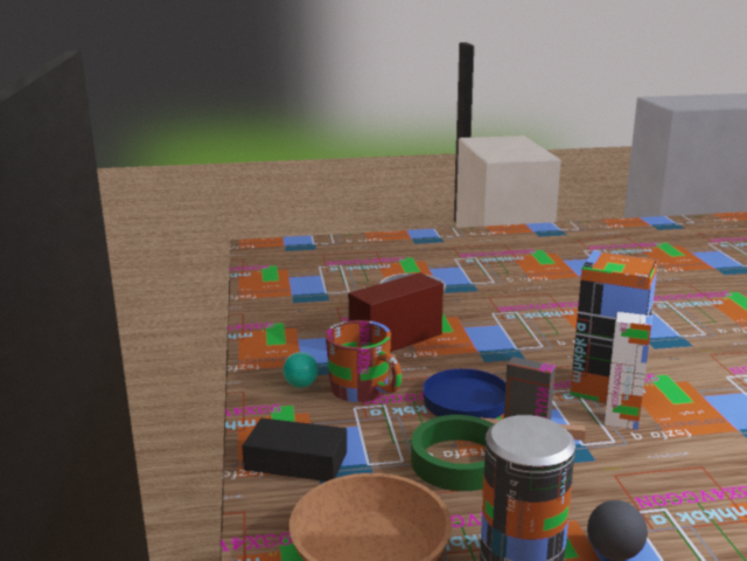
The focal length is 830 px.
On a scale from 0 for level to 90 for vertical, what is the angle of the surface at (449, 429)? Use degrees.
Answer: 90
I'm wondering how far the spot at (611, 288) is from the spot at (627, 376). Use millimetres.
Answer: 92
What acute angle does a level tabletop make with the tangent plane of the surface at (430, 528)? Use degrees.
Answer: 55
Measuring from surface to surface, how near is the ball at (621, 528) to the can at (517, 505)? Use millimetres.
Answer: 23
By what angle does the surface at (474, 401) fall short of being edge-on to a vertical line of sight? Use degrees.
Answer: 90
